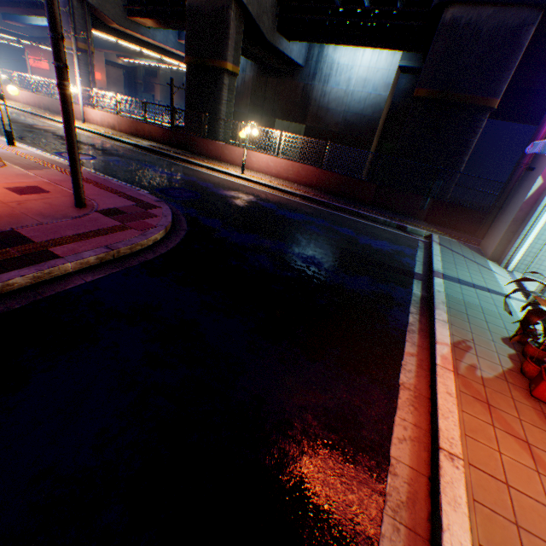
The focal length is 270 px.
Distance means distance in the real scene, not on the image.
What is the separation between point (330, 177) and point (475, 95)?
650 cm

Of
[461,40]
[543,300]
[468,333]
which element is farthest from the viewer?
[461,40]

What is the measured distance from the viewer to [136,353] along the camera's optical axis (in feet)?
10.9

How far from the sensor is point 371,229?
10391mm

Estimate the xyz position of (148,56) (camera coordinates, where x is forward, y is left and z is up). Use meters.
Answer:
(41.62, 18.93, 32.97)

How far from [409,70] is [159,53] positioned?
76.9 ft

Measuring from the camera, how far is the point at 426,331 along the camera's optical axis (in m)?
4.94

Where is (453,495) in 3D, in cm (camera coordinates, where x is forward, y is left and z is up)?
(240, -159, -195)

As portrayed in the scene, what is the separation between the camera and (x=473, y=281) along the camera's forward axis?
705 centimetres

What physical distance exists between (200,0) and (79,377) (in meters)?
20.4

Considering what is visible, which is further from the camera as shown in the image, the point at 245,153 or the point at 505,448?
the point at 245,153

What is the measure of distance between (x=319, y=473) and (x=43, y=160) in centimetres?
1200

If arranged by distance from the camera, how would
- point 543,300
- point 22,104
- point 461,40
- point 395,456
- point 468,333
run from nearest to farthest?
1. point 395,456
2. point 543,300
3. point 468,333
4. point 461,40
5. point 22,104

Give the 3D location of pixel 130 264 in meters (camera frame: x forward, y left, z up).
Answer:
(5.05, 2.63, 0.17)

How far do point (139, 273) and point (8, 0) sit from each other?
43265mm

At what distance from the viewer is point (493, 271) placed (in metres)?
8.02

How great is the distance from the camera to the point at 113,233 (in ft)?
18.2

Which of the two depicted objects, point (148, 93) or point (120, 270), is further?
point (148, 93)

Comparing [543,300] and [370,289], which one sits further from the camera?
[370,289]

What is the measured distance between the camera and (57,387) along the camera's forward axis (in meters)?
2.79

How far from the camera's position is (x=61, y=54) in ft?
16.4

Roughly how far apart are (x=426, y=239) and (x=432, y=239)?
0.62 m

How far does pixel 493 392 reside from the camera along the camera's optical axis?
361 centimetres
